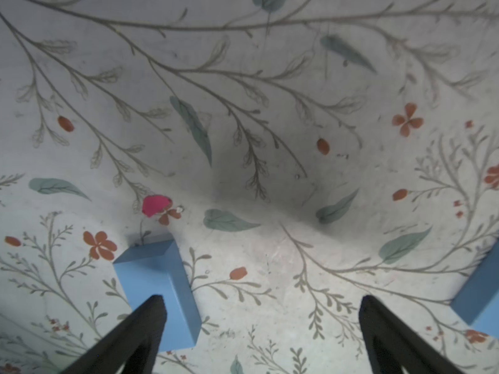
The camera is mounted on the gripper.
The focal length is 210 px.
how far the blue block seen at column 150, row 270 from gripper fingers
2.4 inches.
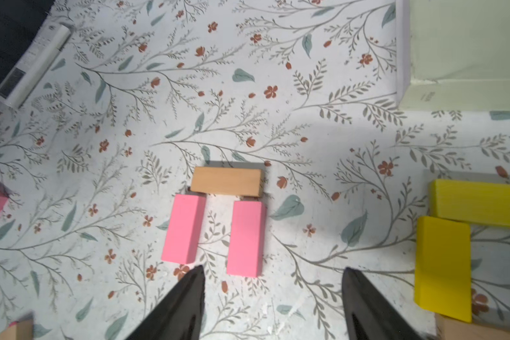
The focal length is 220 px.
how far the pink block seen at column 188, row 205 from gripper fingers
6.1 inches.
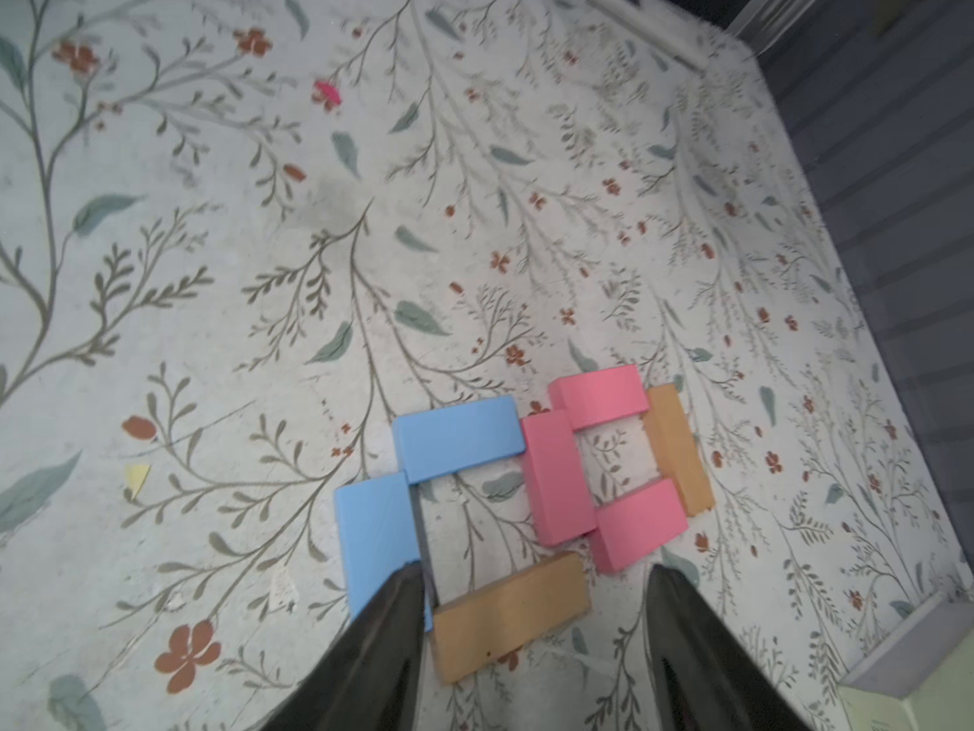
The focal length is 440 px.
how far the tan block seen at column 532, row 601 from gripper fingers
5.0 inches.
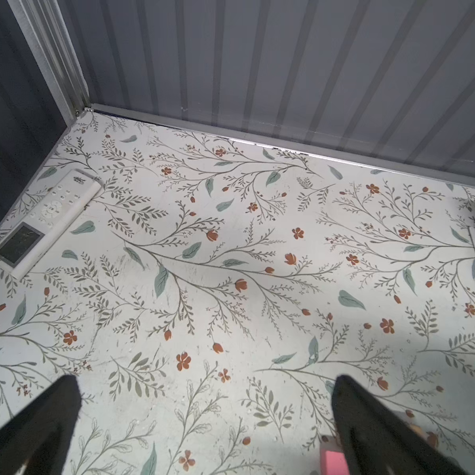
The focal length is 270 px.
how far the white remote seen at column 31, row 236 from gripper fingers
12.9 inches.
